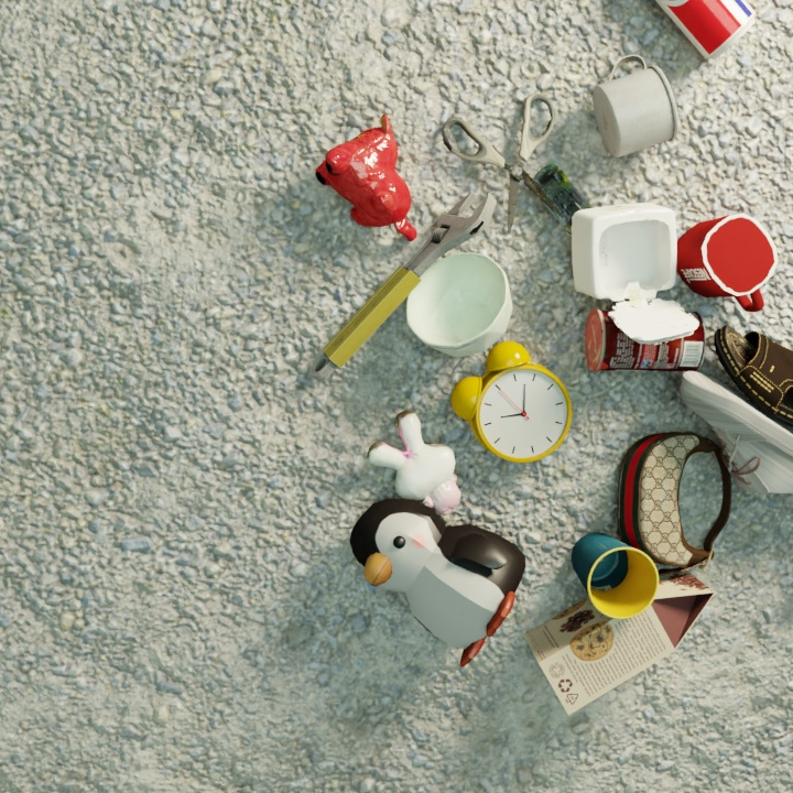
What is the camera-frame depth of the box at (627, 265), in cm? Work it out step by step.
Edge pixels: (638, 203), (639, 343)
Real size across the view ≈ 15.1 cm
Apparent size = √((639 - 638)² + (343 - 203)²) = 140 px
Focal length ≈ 1010 px
Distance = focal length · real size / apparent size = 1010 · 15.1 / 140 = 108.9 cm
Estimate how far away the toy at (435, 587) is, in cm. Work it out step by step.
Edge pixels: (372, 504), (504, 621)
Real size across the view ≈ 19.2 cm
Apparent size = √((504 - 372)² + (621 - 504)²) = 176 px
Distance = focal length · real size / apparent size = 1010 · 19.2 / 176 = 110.2 cm
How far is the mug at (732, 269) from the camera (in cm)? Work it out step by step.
Edge pixels: (677, 262), (776, 262)
Real size across the view ≈ 11.1 cm
Apparent size = 776 - 677 = 99 px
Distance = focal length · real size / apparent size = 1010 · 11.1 / 99 = 113.2 cm
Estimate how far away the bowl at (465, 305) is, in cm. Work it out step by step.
Edge pixels: (405, 305), (512, 305)
Real size across the view ≈ 11.5 cm
Apparent size = 512 - 405 = 107 px
Distance = focal length · real size / apparent size = 1010 · 11.5 / 107 = 108.6 cm
